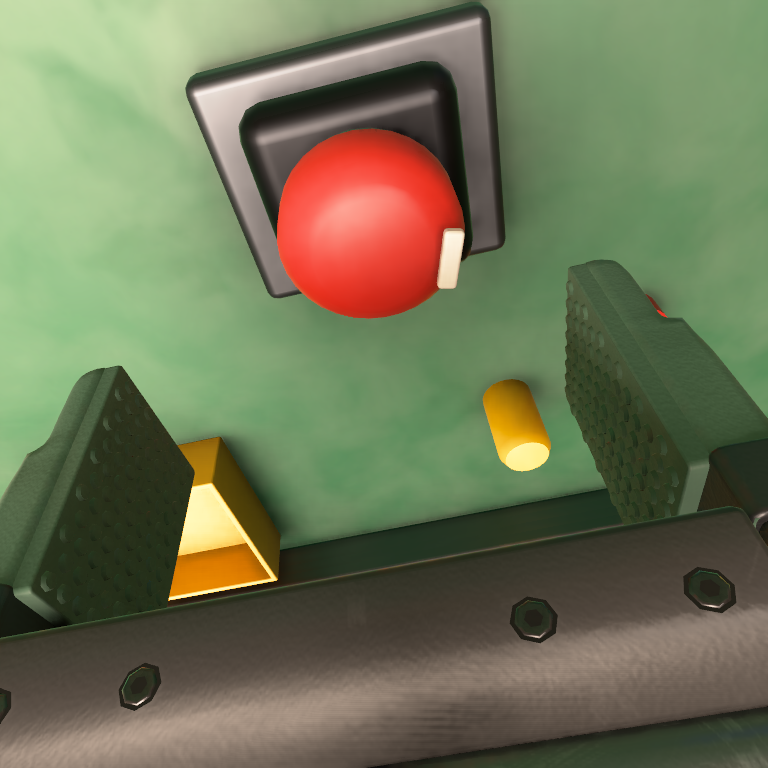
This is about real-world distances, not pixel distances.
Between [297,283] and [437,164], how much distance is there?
4.6cm

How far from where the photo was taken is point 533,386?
0.26 meters

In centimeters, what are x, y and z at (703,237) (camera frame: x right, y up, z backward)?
(11.9, 5.5, -21.4)

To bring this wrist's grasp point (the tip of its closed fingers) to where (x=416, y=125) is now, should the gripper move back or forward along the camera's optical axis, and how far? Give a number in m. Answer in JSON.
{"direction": "forward", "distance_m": 0.018}

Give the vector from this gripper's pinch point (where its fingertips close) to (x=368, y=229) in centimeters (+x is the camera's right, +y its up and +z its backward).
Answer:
(0.2, 3.6, -0.4)

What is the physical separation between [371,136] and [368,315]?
0.147ft

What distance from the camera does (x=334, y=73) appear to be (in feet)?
0.51

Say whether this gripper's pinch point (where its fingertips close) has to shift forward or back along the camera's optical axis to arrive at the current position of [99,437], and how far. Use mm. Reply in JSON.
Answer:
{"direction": "back", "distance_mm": 22}

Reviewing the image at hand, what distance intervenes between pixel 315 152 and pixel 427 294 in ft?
0.15

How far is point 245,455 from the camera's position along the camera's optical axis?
27.5cm

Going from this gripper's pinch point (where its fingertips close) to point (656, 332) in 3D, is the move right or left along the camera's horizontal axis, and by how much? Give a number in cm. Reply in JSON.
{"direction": "right", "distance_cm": 5.1}

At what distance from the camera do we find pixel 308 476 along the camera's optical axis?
0.950ft

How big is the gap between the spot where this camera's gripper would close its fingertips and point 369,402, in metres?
0.13

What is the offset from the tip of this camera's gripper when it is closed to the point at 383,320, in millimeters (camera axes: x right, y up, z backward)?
(6, 25, -97)

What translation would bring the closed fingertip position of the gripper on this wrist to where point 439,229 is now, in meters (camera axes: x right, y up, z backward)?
(0.019, 0.037, -0.008)

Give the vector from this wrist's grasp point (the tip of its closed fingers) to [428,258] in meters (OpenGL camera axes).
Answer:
(0.017, 0.030, -0.011)

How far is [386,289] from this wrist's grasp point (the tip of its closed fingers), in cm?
2.9

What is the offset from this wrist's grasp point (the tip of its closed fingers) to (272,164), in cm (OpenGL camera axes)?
(-2.4, 5.8, -2.2)

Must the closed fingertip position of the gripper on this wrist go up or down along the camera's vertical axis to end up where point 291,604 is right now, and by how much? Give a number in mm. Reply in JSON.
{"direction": "down", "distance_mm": 26}

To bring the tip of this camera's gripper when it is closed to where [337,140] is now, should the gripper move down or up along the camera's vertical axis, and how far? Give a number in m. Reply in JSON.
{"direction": "up", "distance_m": 0.058}
